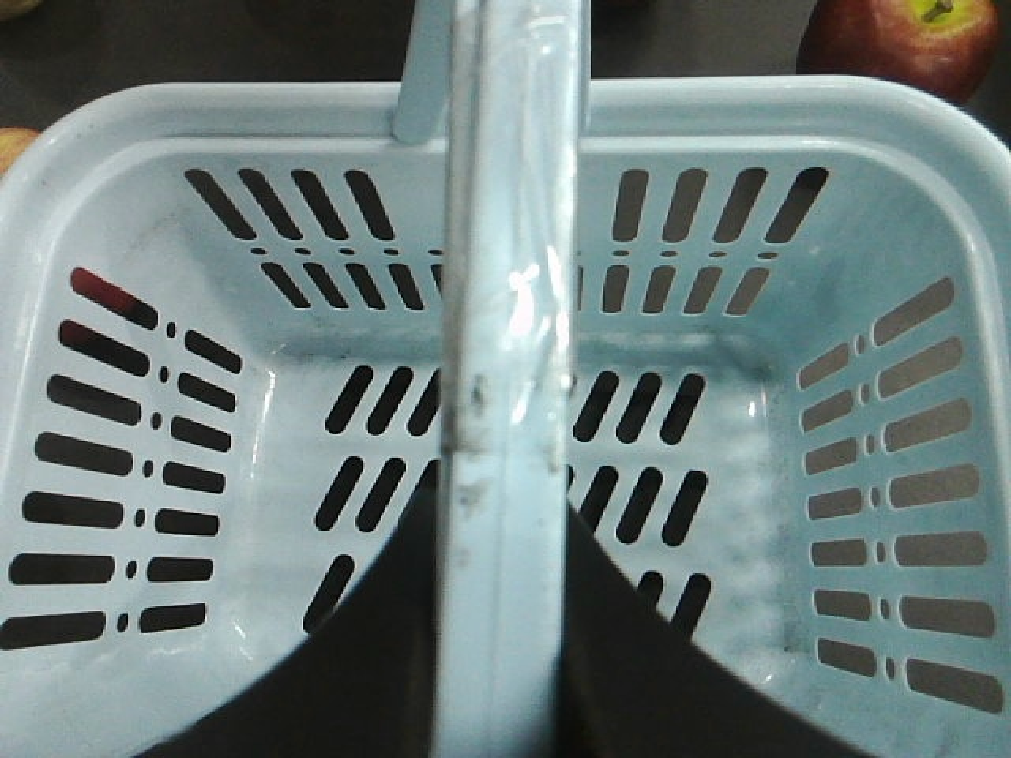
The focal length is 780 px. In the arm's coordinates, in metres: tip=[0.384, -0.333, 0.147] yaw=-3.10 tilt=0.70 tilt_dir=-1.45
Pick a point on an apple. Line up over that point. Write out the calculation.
Apple: pixel (932, 46)
Spot straight below the gripper: (487, 544)
Gap right in the image ≈ 0.170 m
Gap up in the image ≈ 0.203 m
Image right, in the arm's axes = (cos(yaw), sin(yaw)) = (cos(-3.10), sin(-3.10)) = (-0.999, -0.042)
Image up, in the arm's axes = (-sin(yaw), cos(yaw)) = (0.042, -0.999)
Move = gap right · image right + gap up · image up = 0.170 · (-0.999, -0.042) + 0.203 · (0.042, -0.999) = (-0.161, -0.210) m
Target = tip + move = (0.384, -0.333) + (-0.161, -0.210) = (0.223, -0.543) m
Length of the move = √((-0.161)² + (-0.210)²) = 0.265 m
Lined up to begin with (within 0.02 m)? 0.265 ≥ 0.02, so no
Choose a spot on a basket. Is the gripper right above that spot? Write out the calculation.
Basket: pixel (223, 299)
Spot straight below the gripper: (487, 544)
Gap right in the image ≈ -0.108 m
Gap up in the image ≈ 0.105 m
Image right, in the arm's axes = (cos(yaw), sin(yaw)) = (cos(-3.10), sin(-3.10)) = (-0.999, -0.042)
Image up, in the arm's axes = (-sin(yaw), cos(yaw)) = (0.042, -0.999)
Move = gap right · image right + gap up · image up = -0.108 · (-0.999, -0.042) + 0.105 · (0.042, -0.999) = (0.112, -0.100) m
Target = tip + move = (0.384, -0.333) + (0.112, -0.100) = (0.496, -0.433) m
Length of the move = √(0.112² + (-0.100)²) = 0.150 m
Lined up (within 0.02 m)? 0.150 ≥ 0.02, so no
